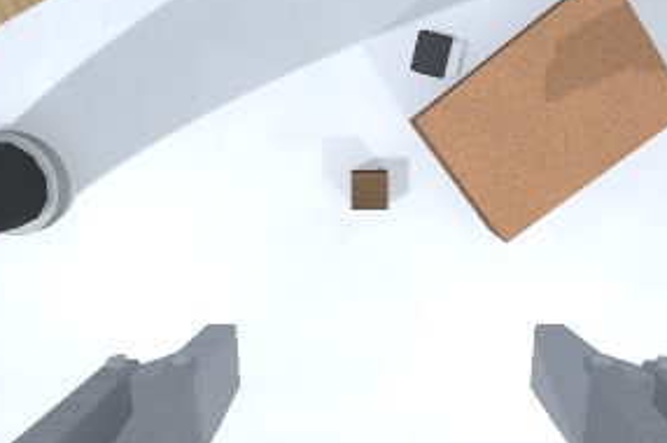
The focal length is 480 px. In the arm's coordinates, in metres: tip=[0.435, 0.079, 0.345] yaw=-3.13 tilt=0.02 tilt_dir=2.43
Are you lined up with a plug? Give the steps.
Plug: at (437, 54)
Going straight down, the gripper lands at: (367, 204)
Error right in the image ≈ 0.058 m
Error up in the image ≈ 0.125 m
Image right, in the arm's axes = (cos(yaw), sin(yaw)) = (cos(-3.13), sin(-3.13)) = (-1.000, -0.012)
Image up, in the arm's axes = (-sin(yaw), cos(yaw)) = (0.012, -1.000)
Move = error right · image right + error up · image up = 0.058 · (-1.000, -0.012) + 0.125 · (0.012, -1.000) = (-0.057, -0.126) m
New position = tip + move = (0.435, 0.079) + (-0.057, -0.126) = (0.378, -0.047) m
Length of the move = √((-0.057)² + (-0.126)²) = 0.138 m
Lined up (within 0.02 m)? 0.138 ≥ 0.02, so no
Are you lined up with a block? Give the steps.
Block: at (369, 190)
Going straight down, the gripper lands at: (367, 204)
Error right in the image ≈ 0.001 m
Error up in the image ≈ 0.017 m
Image right, in the arm's axes = (cos(yaw), sin(yaw)) = (cos(-3.13), sin(-3.13)) = (-1.000, -0.012)
Image up, in the arm's axes = (-sin(yaw), cos(yaw)) = (0.012, -1.000)
Move = error right · image right + error up · image up = 0.001 · (-1.000, -0.012) + 0.017 · (0.012, -1.000) = (-0.001, -0.017) m
New position = tip + move = (0.435, 0.079) + (-0.001, -0.017) = (0.434, 0.062) m
Length of the move = √((-0.001)² + (-0.017)²) = 0.017 m
Lined up (within 0.02 m)? 0.017 < 0.02, so yes
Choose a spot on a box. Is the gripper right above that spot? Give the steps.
Box: at (553, 108)
Going straight down, the gripper lands at: (367, 204)
Error right in the image ≈ 0.140 m
Error up in the image ≈ 0.080 m
Image right, in the arm's axes = (cos(yaw), sin(yaw)) = (cos(-3.13), sin(-3.13)) = (-1.000, -0.012)
Image up, in the arm's axes = (-sin(yaw), cos(yaw)) = (0.012, -1.000)
Move = error right · image right + error up · image up = 0.140 · (-1.000, -0.012) + 0.080 · (0.012, -1.000) = (-0.139, -0.082) m
New position = tip + move = (0.435, 0.079) + (-0.139, -0.082) = (0.296, -0.003) m
Length of the move = √((-0.139)² + (-0.082)²) = 0.161 m
Lined up (within 0.02 m)? 0.161 ≥ 0.02, so no
